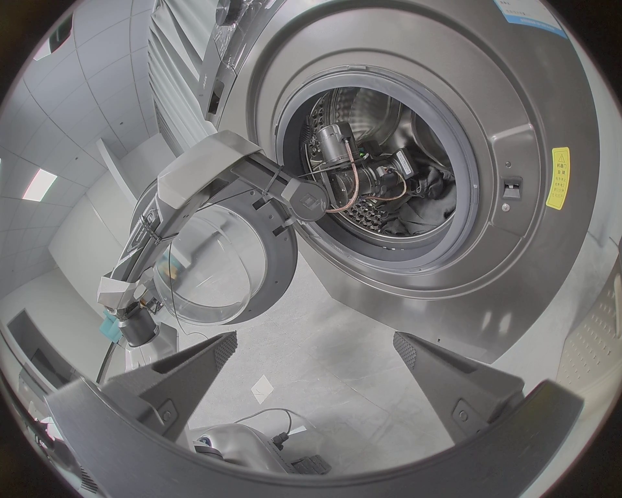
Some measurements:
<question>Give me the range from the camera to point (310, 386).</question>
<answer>roughly 45.8 cm</answer>
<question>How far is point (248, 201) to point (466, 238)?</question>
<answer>roughly 37.8 cm</answer>
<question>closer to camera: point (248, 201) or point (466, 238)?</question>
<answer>point (466, 238)</answer>
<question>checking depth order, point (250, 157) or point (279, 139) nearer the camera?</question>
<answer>point (250, 157)</answer>
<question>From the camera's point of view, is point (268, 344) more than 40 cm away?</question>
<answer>yes</answer>
